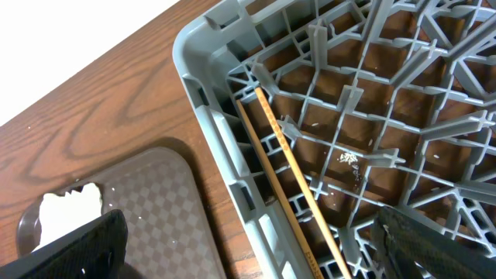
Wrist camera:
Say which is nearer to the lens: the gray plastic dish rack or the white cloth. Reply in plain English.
I'd say the gray plastic dish rack.
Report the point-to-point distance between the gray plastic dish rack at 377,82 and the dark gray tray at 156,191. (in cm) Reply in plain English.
Roughly 28.1 centimeters.
